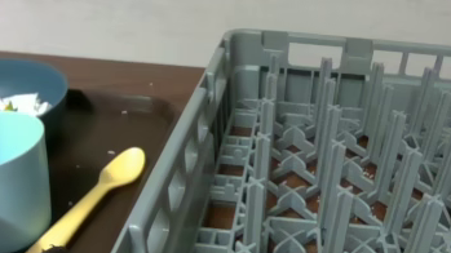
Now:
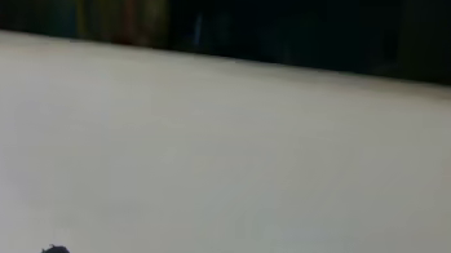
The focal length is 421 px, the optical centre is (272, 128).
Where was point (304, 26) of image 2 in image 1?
out of view
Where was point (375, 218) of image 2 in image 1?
out of view
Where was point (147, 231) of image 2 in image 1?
out of view
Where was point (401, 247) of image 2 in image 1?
out of view
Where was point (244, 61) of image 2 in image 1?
out of view
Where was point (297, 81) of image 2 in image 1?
out of view
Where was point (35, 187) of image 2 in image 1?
out of view
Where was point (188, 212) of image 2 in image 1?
out of view
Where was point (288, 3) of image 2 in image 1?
out of view
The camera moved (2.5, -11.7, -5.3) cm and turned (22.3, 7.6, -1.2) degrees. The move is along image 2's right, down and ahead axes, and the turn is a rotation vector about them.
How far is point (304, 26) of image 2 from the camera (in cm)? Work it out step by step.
Same point in image 1: out of view, so can't triangulate
Depth by eye: about 60.5 cm
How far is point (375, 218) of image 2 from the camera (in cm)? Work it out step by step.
Same point in image 1: out of view, so can't triangulate
Depth by eye: about 65.6 cm
